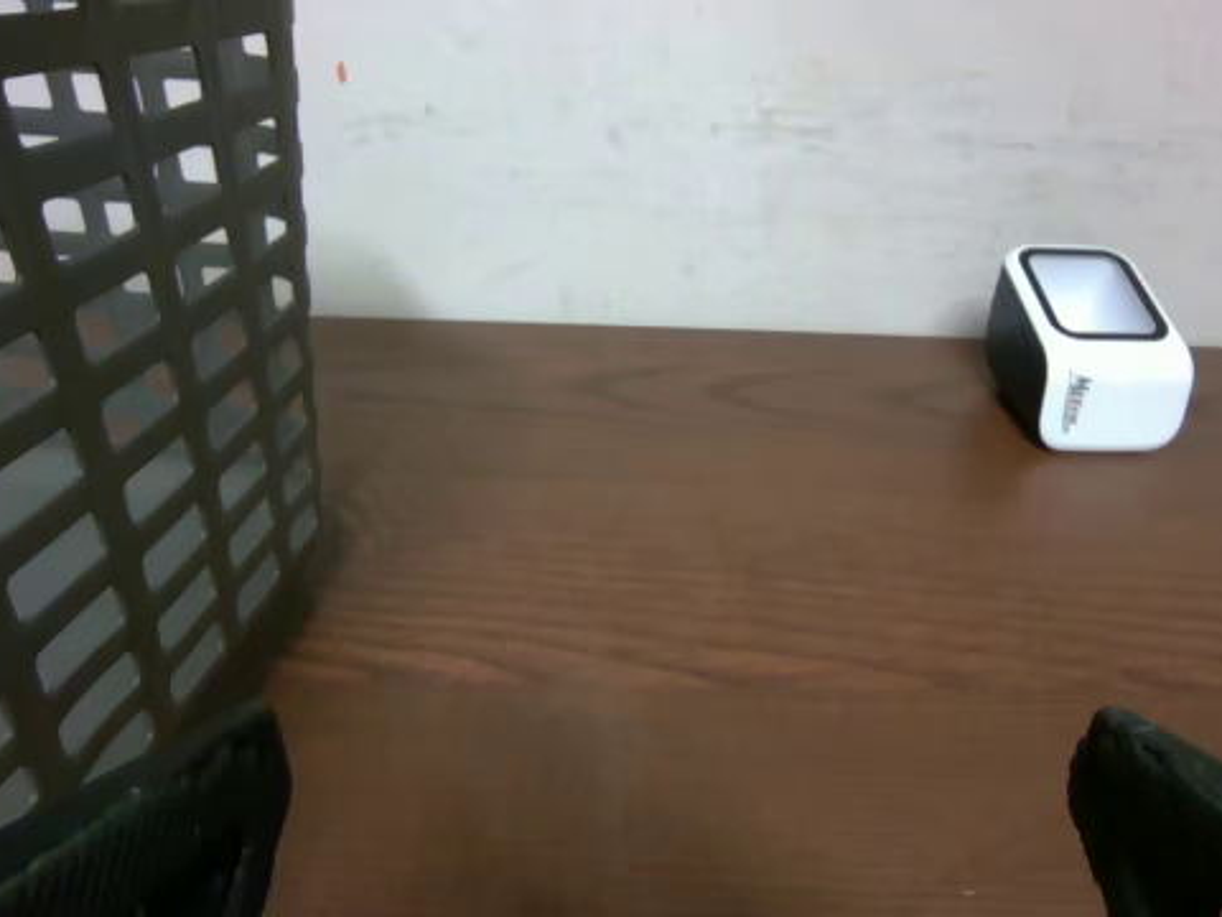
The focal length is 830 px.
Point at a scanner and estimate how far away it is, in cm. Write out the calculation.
Location: (1088, 345)
Edges: (986, 350), (1190, 350)
Span in the image = 1190 - 986 = 204 px
True span ≈ 11.5 cm
Distance = focal length · true span / span in the image = 830 · 11.5 / 204 = 46.8 cm
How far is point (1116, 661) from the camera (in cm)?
34.2
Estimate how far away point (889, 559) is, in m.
0.393
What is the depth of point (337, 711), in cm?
30.5
